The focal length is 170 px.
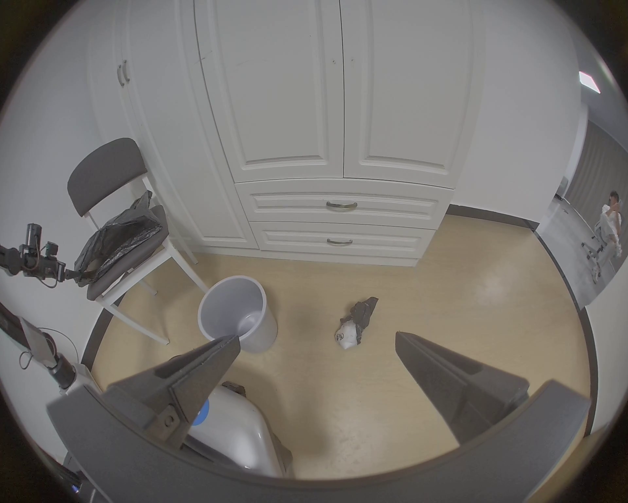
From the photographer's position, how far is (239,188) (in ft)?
1.934

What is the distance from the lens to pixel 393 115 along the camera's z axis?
0.351 metres

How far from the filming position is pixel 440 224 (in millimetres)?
1007

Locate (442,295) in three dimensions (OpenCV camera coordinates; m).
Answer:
(0.613, 0.203, 0.670)

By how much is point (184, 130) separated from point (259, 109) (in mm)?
301

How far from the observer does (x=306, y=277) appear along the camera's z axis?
2.649ft

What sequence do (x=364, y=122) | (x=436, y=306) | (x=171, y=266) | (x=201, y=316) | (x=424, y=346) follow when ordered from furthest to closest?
(x=171, y=266) → (x=436, y=306) → (x=201, y=316) → (x=364, y=122) → (x=424, y=346)

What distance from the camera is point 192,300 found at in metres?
0.740

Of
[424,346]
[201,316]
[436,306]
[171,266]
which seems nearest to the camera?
[424,346]

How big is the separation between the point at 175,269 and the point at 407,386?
1.318m

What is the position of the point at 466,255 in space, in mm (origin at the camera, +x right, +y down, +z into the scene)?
(927, 22, 808)

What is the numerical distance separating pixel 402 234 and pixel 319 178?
39.8cm

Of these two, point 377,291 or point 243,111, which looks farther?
point 377,291

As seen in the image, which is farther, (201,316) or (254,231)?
(254,231)

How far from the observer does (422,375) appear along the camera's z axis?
6.1 centimetres

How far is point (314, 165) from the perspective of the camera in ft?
1.635

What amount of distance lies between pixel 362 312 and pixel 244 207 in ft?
2.004

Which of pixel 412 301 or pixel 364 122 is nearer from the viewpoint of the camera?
pixel 364 122

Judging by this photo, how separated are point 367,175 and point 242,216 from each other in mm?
527

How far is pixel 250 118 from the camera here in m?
0.404

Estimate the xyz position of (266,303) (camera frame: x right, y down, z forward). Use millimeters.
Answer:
(-136, 148, 473)

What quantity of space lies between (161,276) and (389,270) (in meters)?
1.352

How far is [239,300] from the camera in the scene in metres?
0.605
